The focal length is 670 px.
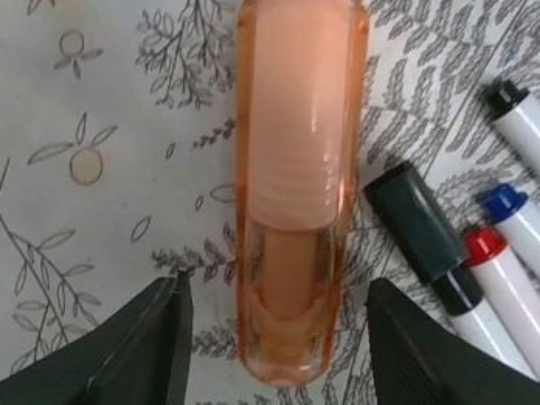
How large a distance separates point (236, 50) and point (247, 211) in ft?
0.11

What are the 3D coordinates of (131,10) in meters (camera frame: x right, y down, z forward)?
(-0.031, -0.043, 0.148)

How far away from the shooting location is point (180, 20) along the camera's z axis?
148 millimetres

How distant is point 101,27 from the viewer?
0.15 meters

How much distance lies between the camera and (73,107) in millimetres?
153

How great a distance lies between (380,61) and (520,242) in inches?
1.93

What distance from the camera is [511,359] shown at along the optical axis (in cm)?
14.4

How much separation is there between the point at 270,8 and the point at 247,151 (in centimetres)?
2.9

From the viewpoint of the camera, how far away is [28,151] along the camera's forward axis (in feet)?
0.51

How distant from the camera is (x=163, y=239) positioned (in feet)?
0.51

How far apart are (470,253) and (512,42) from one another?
4.6 centimetres

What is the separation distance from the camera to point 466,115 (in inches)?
5.70

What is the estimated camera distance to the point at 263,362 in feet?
0.48

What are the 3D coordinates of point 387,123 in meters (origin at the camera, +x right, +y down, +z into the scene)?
(0.026, -0.017, 0.147)

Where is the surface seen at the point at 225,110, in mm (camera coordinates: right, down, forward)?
(-10, -20, 150)

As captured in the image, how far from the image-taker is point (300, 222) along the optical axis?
138 mm

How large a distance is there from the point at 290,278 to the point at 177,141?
0.04 m

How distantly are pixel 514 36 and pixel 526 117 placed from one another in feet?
0.06
